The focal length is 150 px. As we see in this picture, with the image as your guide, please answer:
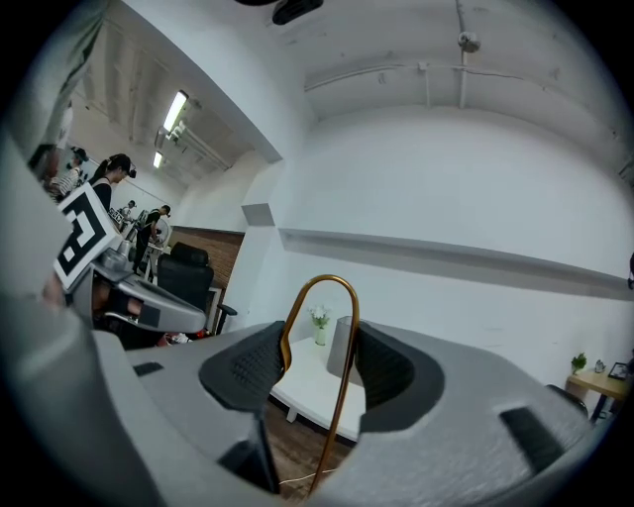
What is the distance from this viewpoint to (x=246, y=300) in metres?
1.117

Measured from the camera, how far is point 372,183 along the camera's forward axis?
99.0 centimetres

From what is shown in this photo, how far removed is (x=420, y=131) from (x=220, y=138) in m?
3.417

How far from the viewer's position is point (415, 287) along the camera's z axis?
2.673 feet

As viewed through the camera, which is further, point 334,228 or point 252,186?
point 252,186

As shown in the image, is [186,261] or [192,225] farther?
[192,225]

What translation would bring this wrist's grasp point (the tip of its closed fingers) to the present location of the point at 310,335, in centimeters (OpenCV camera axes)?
(-4.8, 56.1, 89.4)

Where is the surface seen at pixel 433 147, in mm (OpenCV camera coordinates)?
(912, -821, 865)

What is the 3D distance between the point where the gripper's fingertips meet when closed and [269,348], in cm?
3.4

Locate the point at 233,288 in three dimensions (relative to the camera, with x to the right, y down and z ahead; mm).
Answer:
(-773, 347, 1238)

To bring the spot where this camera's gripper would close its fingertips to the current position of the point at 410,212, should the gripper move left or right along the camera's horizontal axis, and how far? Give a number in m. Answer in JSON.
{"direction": "right", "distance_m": 0.569}

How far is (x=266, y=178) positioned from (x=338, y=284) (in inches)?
45.26

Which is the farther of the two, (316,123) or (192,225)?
(192,225)

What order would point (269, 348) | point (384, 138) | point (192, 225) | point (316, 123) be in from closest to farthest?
1. point (269, 348)
2. point (384, 138)
3. point (316, 123)
4. point (192, 225)

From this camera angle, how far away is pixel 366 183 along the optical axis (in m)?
1.014

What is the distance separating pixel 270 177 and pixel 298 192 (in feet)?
1.001

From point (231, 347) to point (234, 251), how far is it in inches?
79.13

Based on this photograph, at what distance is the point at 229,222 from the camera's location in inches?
70.44

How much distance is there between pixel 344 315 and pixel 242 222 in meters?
1.490

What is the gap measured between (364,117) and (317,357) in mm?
2225

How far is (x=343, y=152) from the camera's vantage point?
1.233 meters

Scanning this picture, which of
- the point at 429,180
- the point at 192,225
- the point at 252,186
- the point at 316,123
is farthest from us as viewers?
the point at 192,225

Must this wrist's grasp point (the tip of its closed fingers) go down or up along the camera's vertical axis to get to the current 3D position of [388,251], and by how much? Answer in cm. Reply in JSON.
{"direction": "up", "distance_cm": 5.1}

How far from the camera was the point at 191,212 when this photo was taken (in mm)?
2954

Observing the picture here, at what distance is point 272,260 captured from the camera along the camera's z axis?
4.091 feet

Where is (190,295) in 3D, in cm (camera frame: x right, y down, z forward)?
(-113.9, 40.2, 107.0)

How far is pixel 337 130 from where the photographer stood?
4.644 feet
